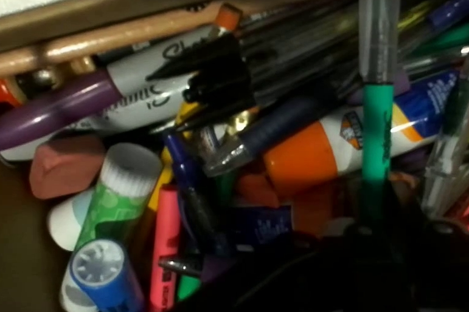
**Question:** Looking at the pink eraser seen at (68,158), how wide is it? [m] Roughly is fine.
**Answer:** about 0.03 meters

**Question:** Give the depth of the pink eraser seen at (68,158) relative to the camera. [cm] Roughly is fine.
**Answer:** about 16 centimeters

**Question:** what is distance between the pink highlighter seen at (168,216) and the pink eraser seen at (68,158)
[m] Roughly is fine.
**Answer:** about 0.04 meters

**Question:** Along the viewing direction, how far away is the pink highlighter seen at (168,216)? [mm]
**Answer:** about 170 millimeters

